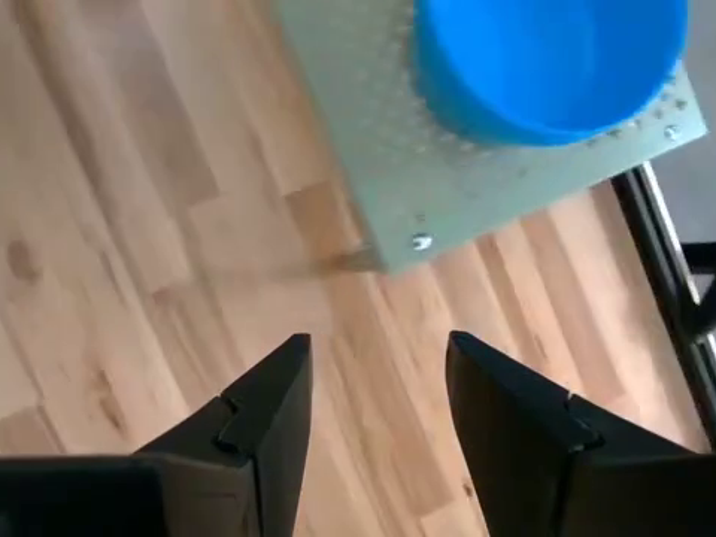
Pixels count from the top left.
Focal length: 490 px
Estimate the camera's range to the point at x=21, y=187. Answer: About 13.4 in.
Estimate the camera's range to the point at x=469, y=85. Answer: About 8.4 in.
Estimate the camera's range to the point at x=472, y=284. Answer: About 16.3 in.
